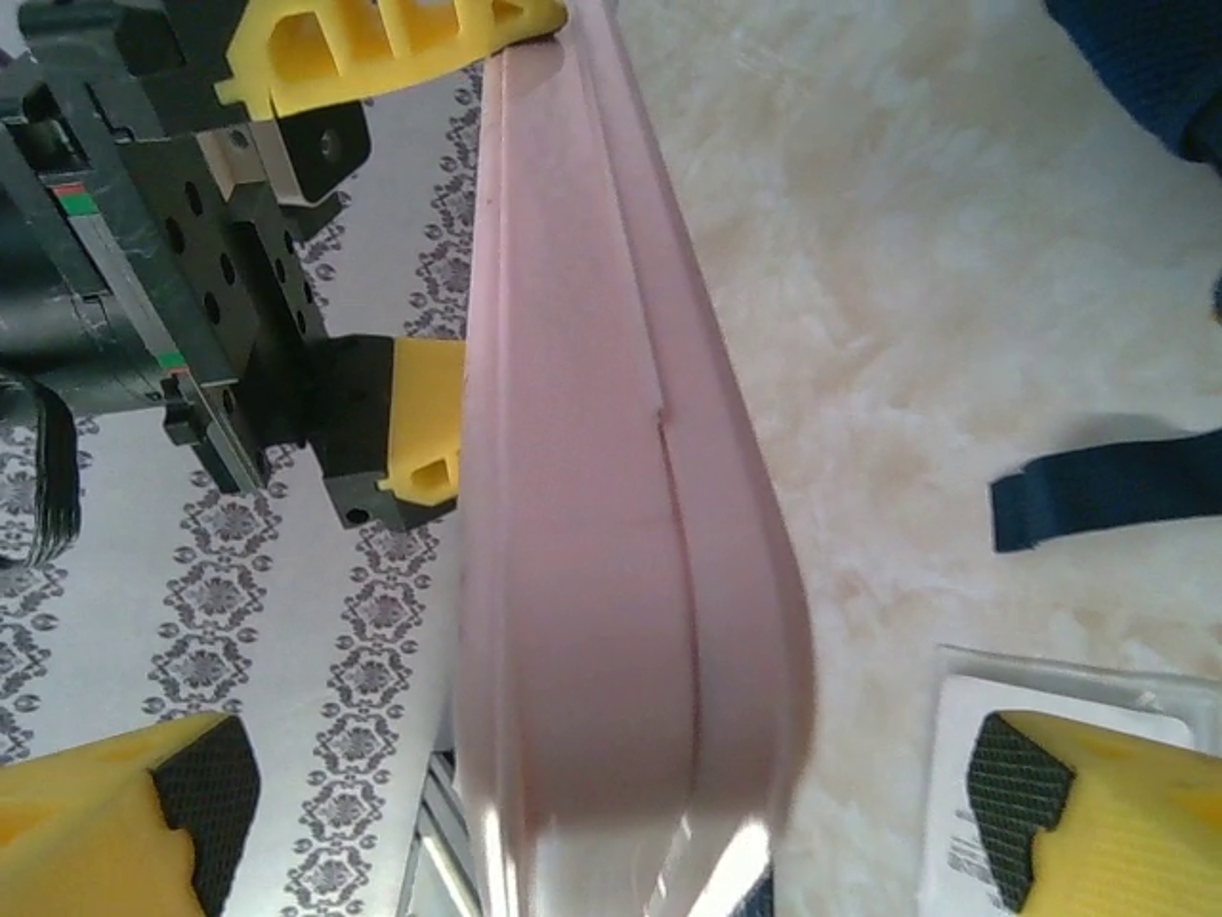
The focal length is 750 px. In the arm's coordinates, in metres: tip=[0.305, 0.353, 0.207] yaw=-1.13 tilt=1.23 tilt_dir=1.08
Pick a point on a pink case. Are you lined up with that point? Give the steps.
Pink case: pixel (634, 702)
Where the gripper would land, going straight down: right of the picture
Error right in the picture ≈ 0.038 m (as if seen from straight overhead; perspective puts the point's pixel left of the landing spot)
Error up in the picture ≈ 0.001 m
Picture right, in the arm's axes = (cos(yaw), sin(yaw)) = (cos(-1.13), sin(-1.13)) = (0.427, -0.904)
Picture up, in the arm's axes = (-sin(yaw), cos(yaw)) = (0.904, 0.427)
Move = error right × picture right + error up × picture up = 0.038 × (0.427, -0.904) + 0.001 × (0.904, 0.427) = (0.017, -0.034) m
New position = tip + move = (0.305, 0.353) + (0.017, -0.034) = (0.322, 0.319) m
Distance to move = √(0.017² + (-0.034)²) = 0.038 m
Lined up (within 0.02 m)? 0.038 ≥ 0.02, so no
